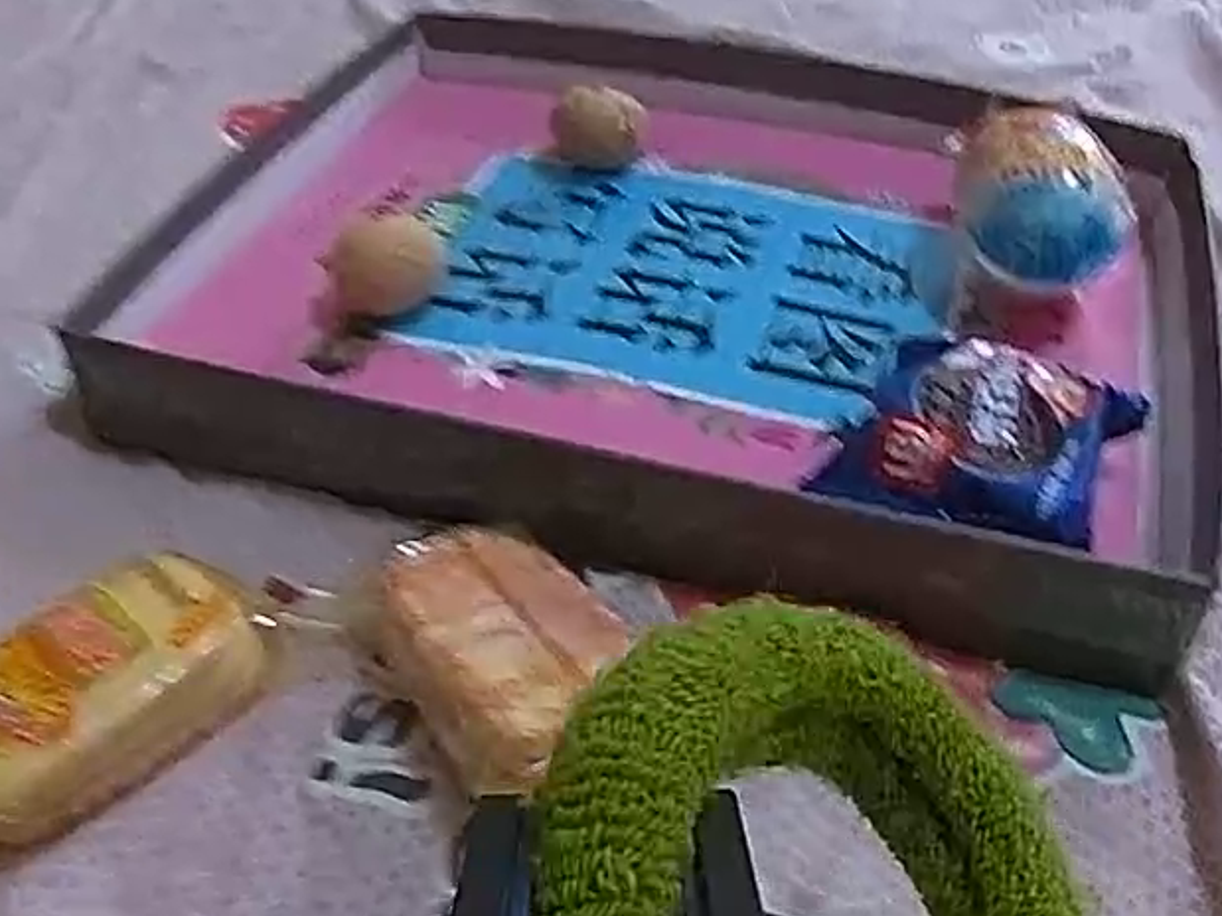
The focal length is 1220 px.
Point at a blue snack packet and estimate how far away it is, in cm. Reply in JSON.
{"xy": [990, 419], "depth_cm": 27.6}
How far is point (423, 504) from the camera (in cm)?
29.4
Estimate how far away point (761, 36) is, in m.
0.472
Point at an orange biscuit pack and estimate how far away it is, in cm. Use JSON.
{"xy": [496, 646], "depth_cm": 22.9}
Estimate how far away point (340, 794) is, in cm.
23.3
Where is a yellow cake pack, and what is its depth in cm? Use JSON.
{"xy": [83, 684], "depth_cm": 22.2}
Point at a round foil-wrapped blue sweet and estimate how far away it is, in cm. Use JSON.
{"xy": [1045, 208], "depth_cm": 32.0}
